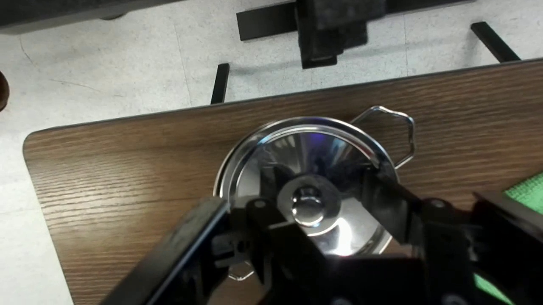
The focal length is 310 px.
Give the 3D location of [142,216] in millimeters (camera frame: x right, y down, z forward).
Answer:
(-90, 44, 218)

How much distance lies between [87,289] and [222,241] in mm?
195

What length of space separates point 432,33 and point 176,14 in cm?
65.5

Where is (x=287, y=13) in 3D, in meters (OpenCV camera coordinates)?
(0.040, -0.350, 0.774)

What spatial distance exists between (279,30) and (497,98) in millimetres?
688

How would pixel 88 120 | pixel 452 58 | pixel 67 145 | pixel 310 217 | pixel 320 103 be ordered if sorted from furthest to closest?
pixel 88 120
pixel 452 58
pixel 67 145
pixel 320 103
pixel 310 217

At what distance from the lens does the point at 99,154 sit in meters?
0.210

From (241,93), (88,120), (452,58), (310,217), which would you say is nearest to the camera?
(310,217)

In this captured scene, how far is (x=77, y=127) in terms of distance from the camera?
0.208 meters

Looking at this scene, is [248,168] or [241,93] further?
[241,93]

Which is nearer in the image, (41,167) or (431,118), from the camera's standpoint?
(431,118)

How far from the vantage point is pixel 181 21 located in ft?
2.788

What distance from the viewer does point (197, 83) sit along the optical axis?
887 mm

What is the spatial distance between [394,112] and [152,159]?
153 mm

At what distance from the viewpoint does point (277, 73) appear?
0.844 metres

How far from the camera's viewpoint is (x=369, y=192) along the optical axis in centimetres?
16.0

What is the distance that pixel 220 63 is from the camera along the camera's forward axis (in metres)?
0.863

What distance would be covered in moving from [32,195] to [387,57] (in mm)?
1205

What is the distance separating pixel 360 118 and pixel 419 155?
4.0 cm

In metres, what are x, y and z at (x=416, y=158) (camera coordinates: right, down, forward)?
(0.084, 0.003, 0.180)

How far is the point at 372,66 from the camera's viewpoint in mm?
766

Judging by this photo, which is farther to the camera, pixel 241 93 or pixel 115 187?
pixel 241 93

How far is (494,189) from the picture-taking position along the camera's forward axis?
0.578 feet
